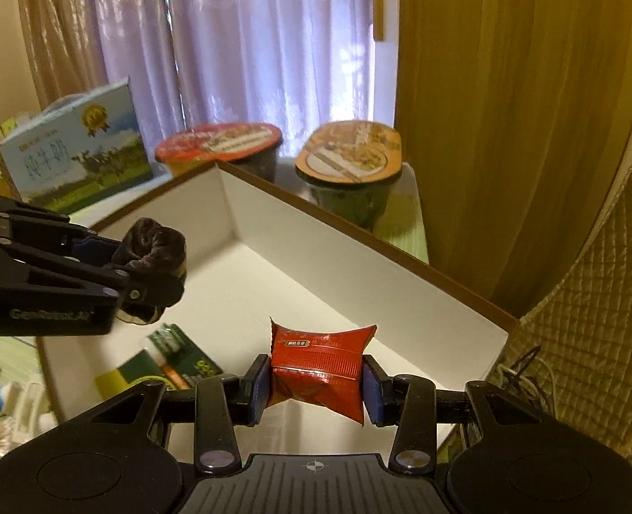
**How far does the camera sit from the green package seen at x=177, y=362?**
It's 0.295 m away.

**How far does the camera sit from the milk carton seen at x=74, y=147?**
It's 0.461 m away.

**How far does the camera sit from the surface at x=342, y=110?**
It's 1.283 m away.

**How far does the camera sit from the red snack packet seen at x=320, y=371?**
It's 0.127 m away.

**How far does the camera sit from the surface at x=359, y=267?**
It's 0.269 m away.

**How far does the camera sit from the surface at x=134, y=48?**
It's 1.134 m away.

**The surface at x=413, y=91 closer than the surface at x=189, y=6? True or false?**
true

**What distance is the surface at x=544, y=149 from the camera at?**
0.500 m or so.

